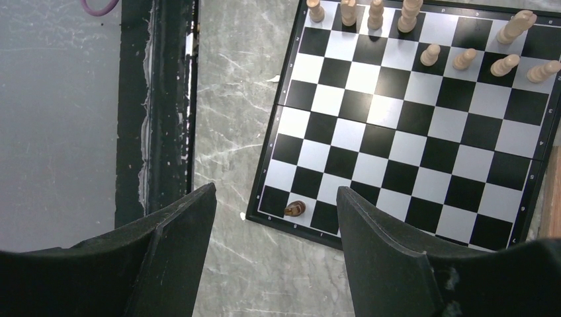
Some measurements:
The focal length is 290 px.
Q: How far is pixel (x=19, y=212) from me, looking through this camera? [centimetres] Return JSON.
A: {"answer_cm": 45.7}
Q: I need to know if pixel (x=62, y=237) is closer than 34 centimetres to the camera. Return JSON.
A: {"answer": false}
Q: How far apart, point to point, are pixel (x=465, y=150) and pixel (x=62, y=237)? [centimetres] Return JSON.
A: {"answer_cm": 55.7}
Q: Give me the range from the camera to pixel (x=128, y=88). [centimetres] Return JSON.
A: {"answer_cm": 40.9}
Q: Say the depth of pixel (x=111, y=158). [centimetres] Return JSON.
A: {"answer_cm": 41.3}
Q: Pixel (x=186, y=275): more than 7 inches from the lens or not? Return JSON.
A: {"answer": false}
